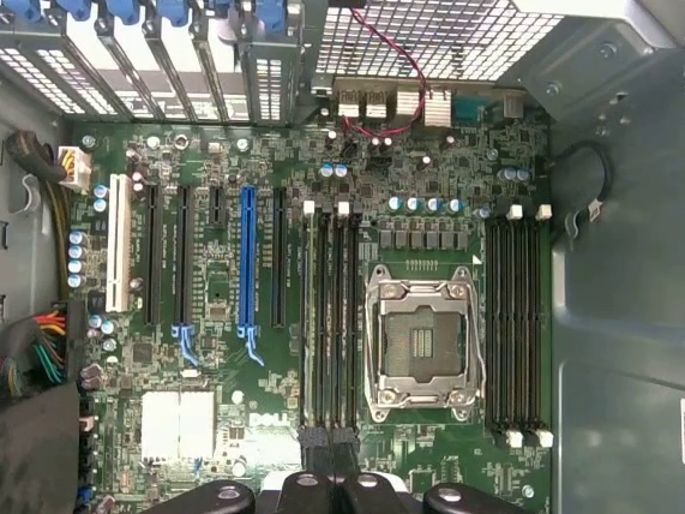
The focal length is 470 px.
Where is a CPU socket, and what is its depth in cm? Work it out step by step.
Pixel: (422, 358)
Edges: (422, 280), (424, 408)
Size in pixels = sqrt((424 - 422)^2 + (408 - 280)^2) = 128 px
Actual size ≈ 8.4 cm
Distance from the camera = focal length * actual size / size in pixels = 470 * 8.4 / 128 = 30.8 cm
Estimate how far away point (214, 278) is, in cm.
31.2
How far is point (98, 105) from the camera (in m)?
0.286
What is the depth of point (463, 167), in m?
0.326
